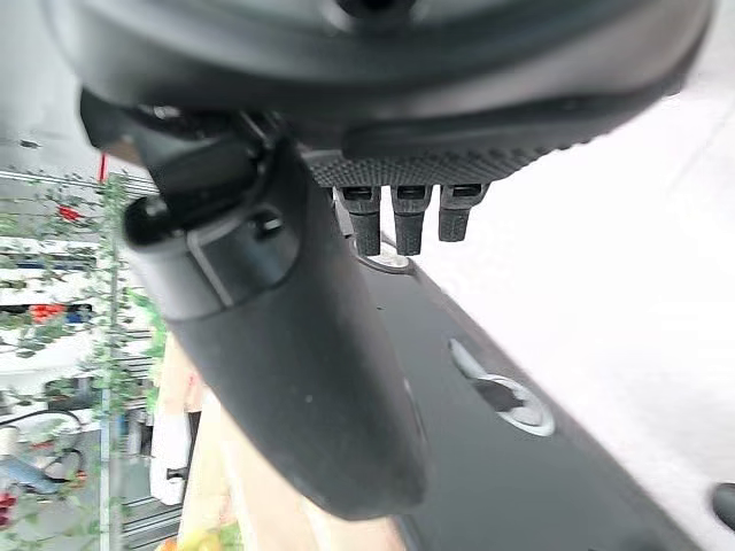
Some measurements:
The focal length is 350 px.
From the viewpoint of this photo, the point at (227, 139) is 0.051 meters away.
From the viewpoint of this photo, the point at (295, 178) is 0.057 meters away.
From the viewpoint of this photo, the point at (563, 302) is 0.595 meters away.
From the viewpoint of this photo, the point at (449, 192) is 0.124 meters away.
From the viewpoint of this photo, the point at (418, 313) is 0.735 meters away.
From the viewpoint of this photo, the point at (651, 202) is 0.494 meters away.
